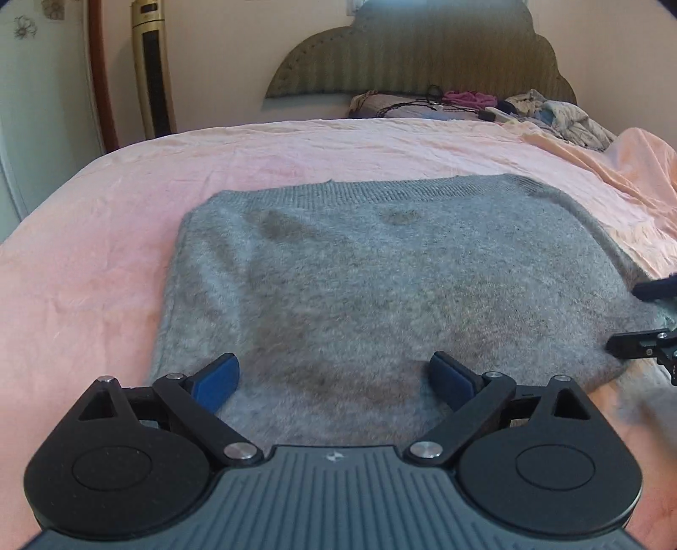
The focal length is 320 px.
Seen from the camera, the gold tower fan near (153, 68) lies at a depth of 81.2 centimeters.
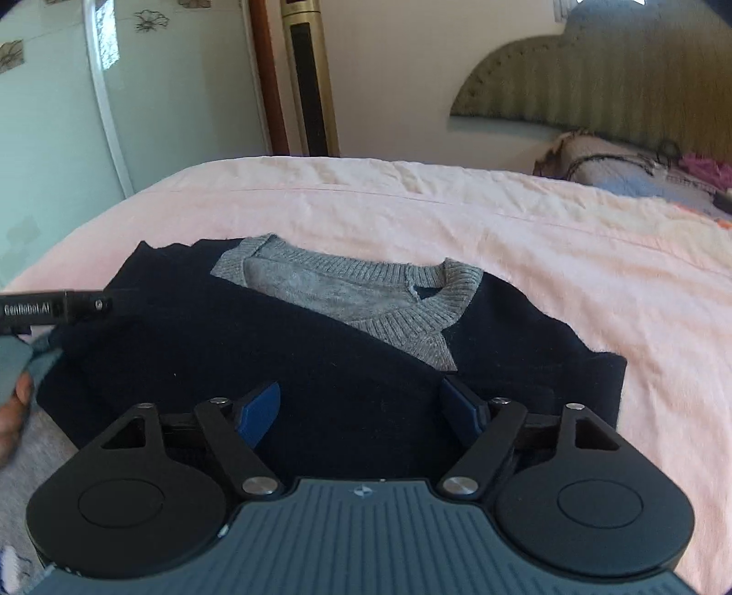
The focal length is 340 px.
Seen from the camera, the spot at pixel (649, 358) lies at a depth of 14.1 centimeters.
